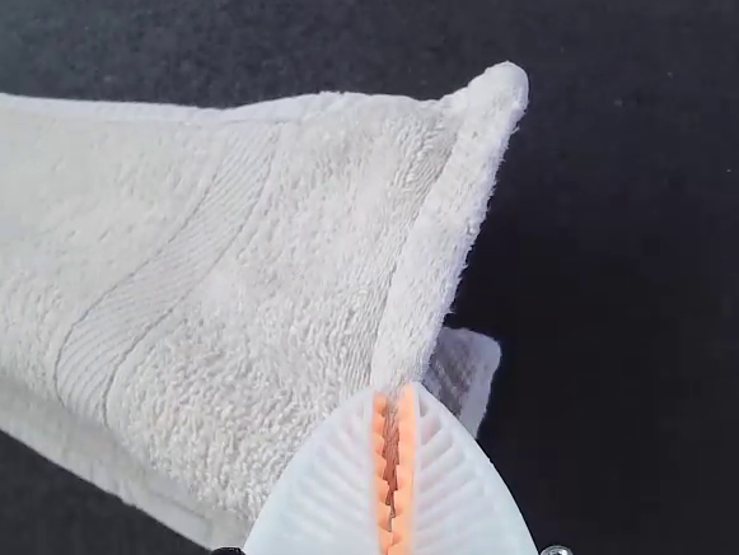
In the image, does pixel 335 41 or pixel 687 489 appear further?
pixel 335 41

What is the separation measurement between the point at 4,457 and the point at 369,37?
0.705 ft

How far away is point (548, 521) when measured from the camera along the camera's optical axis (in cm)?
17.5

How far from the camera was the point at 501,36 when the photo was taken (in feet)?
0.686

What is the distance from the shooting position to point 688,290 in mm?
176

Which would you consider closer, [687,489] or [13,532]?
[687,489]

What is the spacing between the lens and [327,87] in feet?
0.730

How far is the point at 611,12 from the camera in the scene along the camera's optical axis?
200 millimetres

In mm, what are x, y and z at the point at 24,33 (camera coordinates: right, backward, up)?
(-174, -289, 123)

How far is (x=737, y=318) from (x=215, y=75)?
7.57 inches

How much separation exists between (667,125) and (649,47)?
0.092 feet

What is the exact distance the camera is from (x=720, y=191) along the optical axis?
7.03 inches

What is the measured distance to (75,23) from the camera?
27.6cm

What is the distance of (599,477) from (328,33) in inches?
6.58

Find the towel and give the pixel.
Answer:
[288,252]

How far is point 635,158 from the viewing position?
0.619 ft

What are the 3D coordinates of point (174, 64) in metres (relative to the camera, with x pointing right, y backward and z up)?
(-0.075, -0.248, 0.082)
